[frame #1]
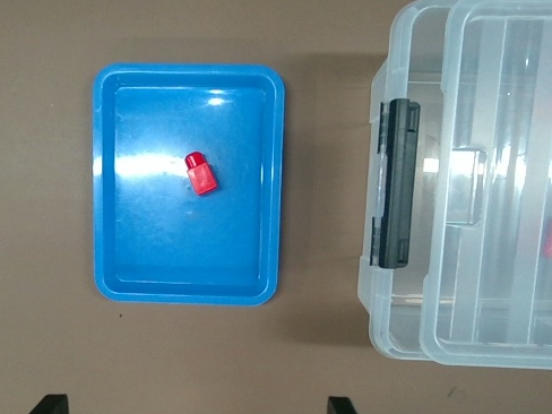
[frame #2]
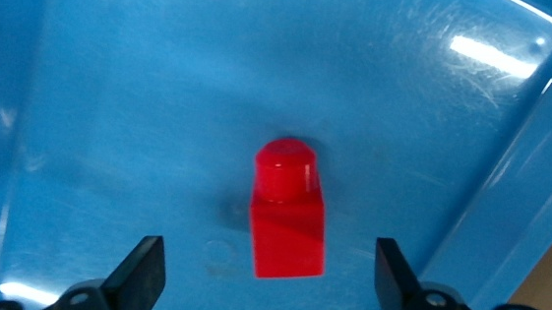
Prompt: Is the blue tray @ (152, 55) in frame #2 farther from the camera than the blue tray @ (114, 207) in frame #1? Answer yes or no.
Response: no

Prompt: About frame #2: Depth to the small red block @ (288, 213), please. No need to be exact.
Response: around 15 cm

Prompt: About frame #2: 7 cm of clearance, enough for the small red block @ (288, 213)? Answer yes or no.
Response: yes

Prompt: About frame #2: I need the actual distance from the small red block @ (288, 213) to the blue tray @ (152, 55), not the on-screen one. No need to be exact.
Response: around 9 cm

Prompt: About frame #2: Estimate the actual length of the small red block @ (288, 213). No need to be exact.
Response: around 6 cm

